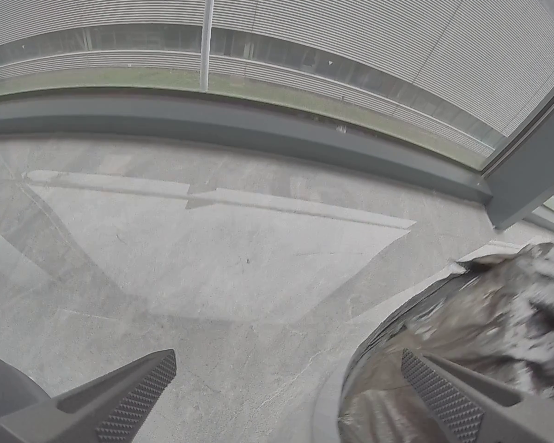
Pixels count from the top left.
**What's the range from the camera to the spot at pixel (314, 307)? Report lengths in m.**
0.294m

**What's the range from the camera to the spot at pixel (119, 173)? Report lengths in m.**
0.338m

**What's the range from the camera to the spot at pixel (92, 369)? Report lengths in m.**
0.194m

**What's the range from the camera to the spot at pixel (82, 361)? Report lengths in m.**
0.195m

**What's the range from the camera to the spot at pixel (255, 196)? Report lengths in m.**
0.369m

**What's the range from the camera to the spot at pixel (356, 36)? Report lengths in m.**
0.336m

